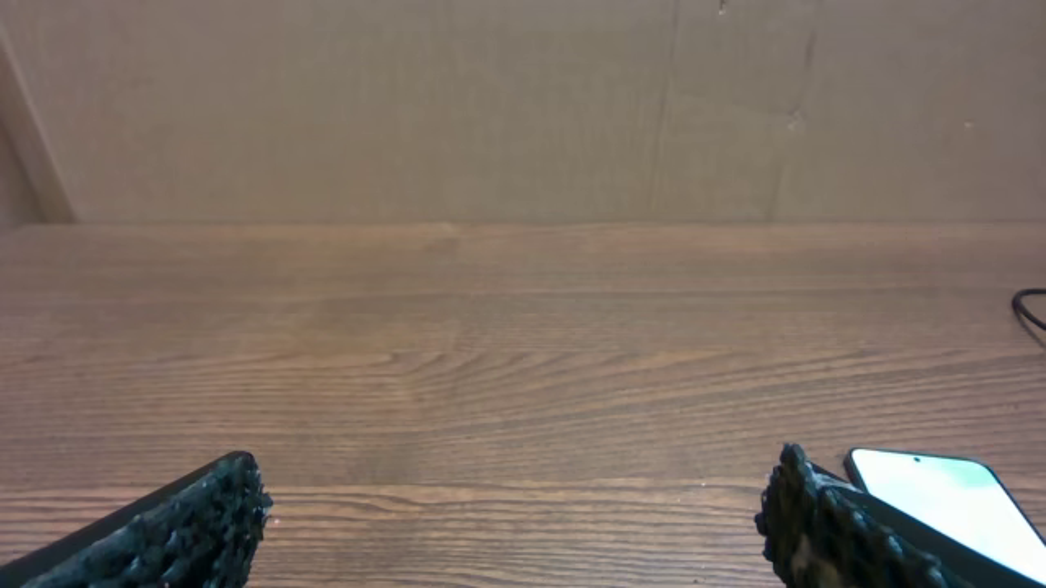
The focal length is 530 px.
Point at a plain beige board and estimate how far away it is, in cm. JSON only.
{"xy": [259, 111], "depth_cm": 56.0}
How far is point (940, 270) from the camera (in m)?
0.521
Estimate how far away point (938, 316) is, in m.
0.448
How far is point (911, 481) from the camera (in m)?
0.290
